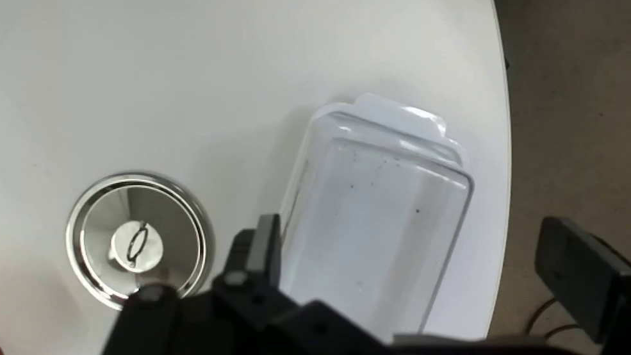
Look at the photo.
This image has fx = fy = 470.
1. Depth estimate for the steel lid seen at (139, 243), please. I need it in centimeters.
32.1
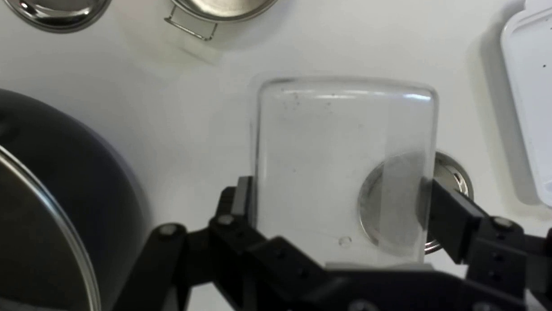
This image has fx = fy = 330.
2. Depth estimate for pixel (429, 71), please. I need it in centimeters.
27.1
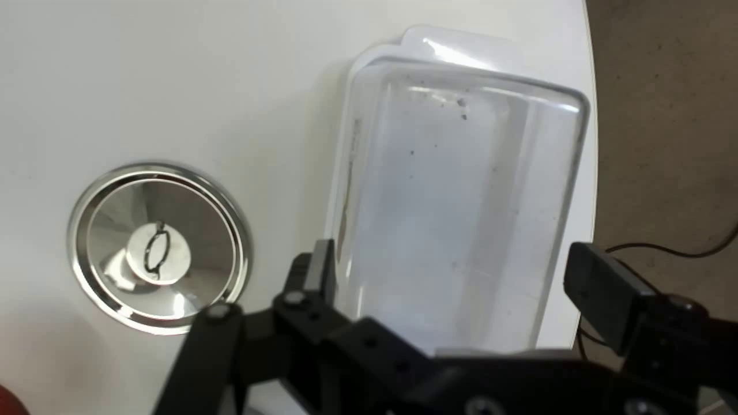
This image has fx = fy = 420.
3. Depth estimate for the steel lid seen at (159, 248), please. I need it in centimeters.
23.8
